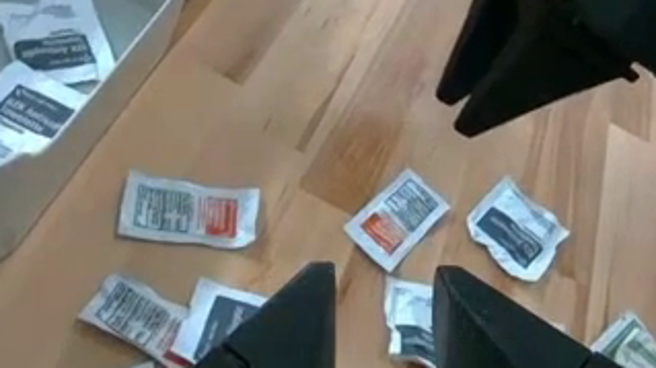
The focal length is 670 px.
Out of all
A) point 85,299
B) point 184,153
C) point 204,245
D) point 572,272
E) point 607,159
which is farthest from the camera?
point 607,159

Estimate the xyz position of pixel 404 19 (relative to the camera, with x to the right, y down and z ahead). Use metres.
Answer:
(0.051, -0.110, 0.447)

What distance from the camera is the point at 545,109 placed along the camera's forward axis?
0.44m

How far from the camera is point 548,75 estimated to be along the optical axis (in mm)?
288

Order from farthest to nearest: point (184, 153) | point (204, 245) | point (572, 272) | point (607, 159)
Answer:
point (607, 159) > point (572, 272) > point (184, 153) > point (204, 245)

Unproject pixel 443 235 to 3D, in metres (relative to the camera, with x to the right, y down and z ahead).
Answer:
(0.061, 0.027, 0.355)

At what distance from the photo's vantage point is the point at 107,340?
0.880 feet

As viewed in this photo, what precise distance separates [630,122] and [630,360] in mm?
191

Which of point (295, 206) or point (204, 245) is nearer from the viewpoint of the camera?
point (204, 245)

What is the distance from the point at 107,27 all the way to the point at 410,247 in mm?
196

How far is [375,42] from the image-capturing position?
1.391 ft

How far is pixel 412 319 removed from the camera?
315 mm

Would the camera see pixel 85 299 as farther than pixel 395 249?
No

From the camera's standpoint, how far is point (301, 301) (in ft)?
0.29

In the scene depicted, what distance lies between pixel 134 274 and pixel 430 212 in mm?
159

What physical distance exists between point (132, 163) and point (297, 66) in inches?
4.69

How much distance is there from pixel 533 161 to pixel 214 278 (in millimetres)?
217

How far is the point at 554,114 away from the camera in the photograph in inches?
17.40

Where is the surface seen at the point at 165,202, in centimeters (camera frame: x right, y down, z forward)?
(-7.6, 0.9, 31.1)

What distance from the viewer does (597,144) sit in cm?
44.0

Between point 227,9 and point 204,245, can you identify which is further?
point 227,9

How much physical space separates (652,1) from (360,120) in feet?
0.63

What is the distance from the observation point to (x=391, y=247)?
0.34 metres
